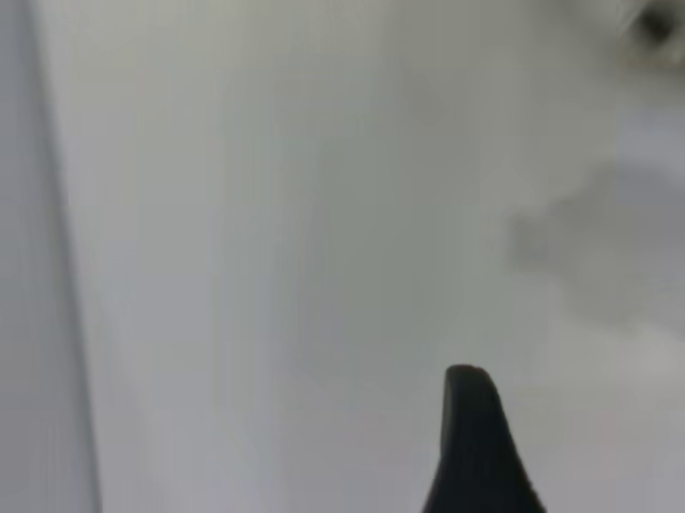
Input: Give the depth of pixel x=668, y=62 relative to the camera. Measure in cm.
Output: 15.7 cm
Input: What's the range from the camera to pixel x=191, y=108? Measure in cm.
Output: 24.0 cm
Input: is pixel x=19, y=233 closer than 20 cm to the camera
Yes or no?
Output: No
Input: quick check: pixel x=634, y=180 or pixel x=191, y=58 closer to cam?
Output: Pixel x=634, y=180
